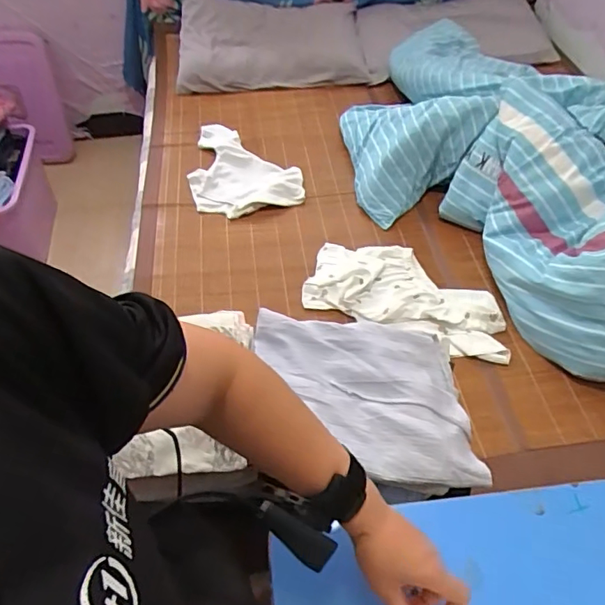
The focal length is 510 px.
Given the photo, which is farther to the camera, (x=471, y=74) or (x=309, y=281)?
(x=471, y=74)

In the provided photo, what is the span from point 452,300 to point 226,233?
2.022 ft

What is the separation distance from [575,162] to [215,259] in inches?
34.82

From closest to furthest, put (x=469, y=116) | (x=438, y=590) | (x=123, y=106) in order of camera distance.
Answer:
(x=438, y=590) → (x=469, y=116) → (x=123, y=106)

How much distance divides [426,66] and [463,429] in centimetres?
144.7

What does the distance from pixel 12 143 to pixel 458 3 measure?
1821 mm

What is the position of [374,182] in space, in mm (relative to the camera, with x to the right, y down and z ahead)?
(204, -338, 1449)

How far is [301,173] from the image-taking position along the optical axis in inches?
60.35

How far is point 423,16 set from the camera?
2.064 metres

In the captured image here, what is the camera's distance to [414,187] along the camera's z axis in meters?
1.422

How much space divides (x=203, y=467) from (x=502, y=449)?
60.0 cm

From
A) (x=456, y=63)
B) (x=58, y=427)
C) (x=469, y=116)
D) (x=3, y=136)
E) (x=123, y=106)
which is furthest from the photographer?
(x=123, y=106)

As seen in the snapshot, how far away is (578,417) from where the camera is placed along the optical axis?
1.010m

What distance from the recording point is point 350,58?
1.975 meters

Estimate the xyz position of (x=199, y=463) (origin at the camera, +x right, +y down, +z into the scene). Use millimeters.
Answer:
(-130, 203, 649)

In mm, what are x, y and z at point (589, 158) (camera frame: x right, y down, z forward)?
(641, -322, 1146)

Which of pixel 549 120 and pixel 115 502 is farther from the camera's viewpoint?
pixel 549 120

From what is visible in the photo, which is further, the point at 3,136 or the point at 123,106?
the point at 123,106

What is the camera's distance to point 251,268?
4.291 ft

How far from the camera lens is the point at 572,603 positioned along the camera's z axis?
0.511 m

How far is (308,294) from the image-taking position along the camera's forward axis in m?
1.238

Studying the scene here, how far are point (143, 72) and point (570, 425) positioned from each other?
2.086m

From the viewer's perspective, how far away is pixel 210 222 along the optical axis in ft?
4.661
